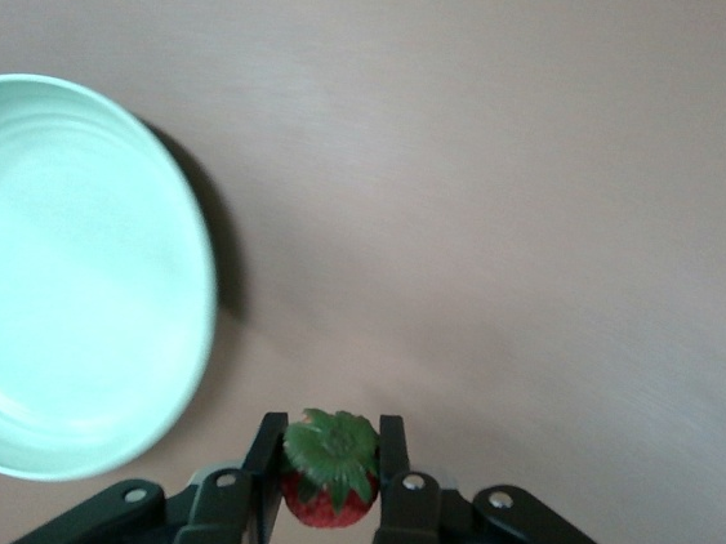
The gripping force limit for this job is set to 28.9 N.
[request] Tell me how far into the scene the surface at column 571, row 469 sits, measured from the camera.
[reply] ~232 mm.
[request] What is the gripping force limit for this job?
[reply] 28.9 N
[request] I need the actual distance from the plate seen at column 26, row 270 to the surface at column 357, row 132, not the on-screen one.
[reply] ~191 mm.
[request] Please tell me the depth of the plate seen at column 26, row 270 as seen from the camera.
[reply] ~265 mm.
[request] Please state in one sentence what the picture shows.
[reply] The picture shows a black gripper holding a strawberry over a plain surface, with a light green plate at the left.
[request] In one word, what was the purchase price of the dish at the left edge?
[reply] Unknown
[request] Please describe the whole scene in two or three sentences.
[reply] A black two-fingered gripper at the bottom of the view holds a red strawberry with green leaves. To the left, a mint-green plate is partly in view and casts a dark shadow. The rest of the view is a plain greyish-beige surface.
